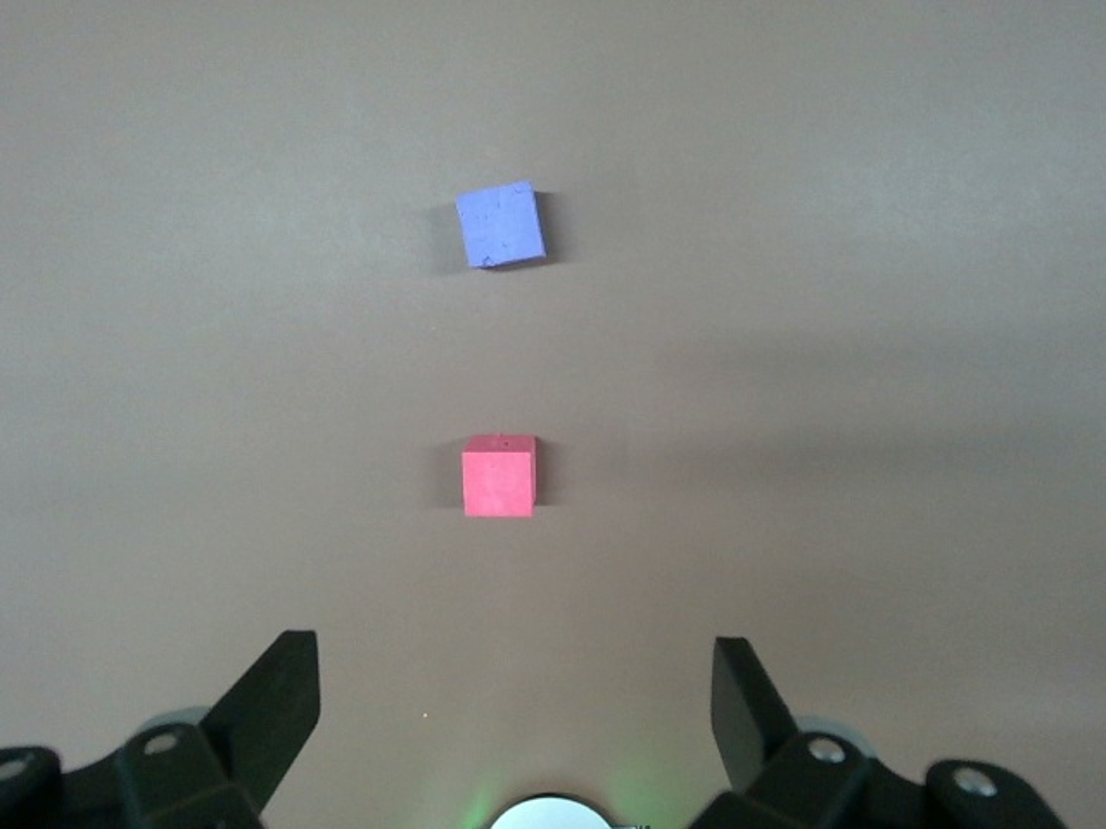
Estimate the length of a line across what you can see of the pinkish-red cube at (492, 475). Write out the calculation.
Real size ~ 6.5 cm
Edge pixels: (462, 475), (536, 475)
Apparent size = 536 - 462 = 74 px
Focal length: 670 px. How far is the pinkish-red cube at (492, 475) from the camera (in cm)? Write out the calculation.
Distance from the camera = focal length * real size / apparent size = 670 * 6.5 / 74 = 58.9 cm
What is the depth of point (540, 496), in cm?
64.7
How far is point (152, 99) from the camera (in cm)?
57.8
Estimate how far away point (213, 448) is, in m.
0.64
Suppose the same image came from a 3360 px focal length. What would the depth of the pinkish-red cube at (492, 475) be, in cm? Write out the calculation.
Distance from the camera = focal length * real size / apparent size = 3360 * 6.5 / 74 = 295.1 cm
